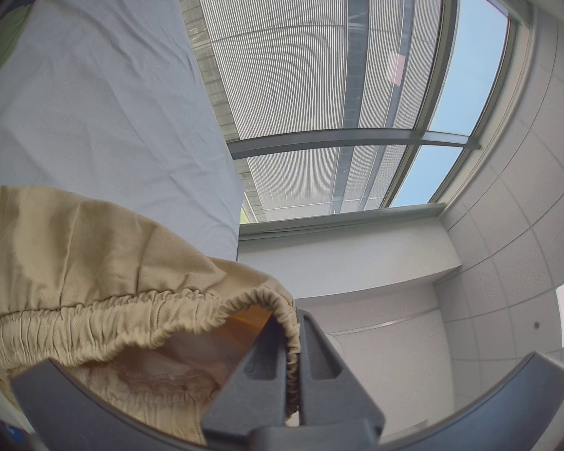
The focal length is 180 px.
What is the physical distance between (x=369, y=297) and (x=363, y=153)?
1890 mm

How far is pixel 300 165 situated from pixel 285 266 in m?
1.096

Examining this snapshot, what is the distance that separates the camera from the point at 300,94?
1027 mm

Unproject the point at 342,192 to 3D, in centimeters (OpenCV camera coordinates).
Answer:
(65.3, -35.2, 180.7)

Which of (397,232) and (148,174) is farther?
(397,232)

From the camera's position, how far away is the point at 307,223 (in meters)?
1.963

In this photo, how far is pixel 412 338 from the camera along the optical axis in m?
1.866

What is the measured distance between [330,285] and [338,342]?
955 millimetres

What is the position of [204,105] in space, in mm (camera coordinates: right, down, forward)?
(-441, -664, 815)

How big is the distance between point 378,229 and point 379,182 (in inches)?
23.83

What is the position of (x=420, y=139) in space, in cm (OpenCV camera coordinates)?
(120.8, -74.3, 116.9)

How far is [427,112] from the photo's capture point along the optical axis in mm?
1001

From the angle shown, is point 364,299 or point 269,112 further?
point 364,299

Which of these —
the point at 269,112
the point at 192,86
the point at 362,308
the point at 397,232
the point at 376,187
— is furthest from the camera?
the point at 362,308

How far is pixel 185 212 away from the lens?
25.64 inches

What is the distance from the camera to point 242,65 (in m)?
0.825

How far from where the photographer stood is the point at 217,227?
0.949 meters

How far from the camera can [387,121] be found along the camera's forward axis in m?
1.203

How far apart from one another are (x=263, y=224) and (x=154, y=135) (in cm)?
153.9

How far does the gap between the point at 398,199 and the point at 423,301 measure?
163.9cm

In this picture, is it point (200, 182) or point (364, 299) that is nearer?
point (200, 182)

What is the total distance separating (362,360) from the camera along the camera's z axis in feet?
6.165

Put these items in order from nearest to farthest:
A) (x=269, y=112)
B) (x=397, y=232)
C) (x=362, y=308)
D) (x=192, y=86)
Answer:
1. (x=192, y=86)
2. (x=269, y=112)
3. (x=397, y=232)
4. (x=362, y=308)
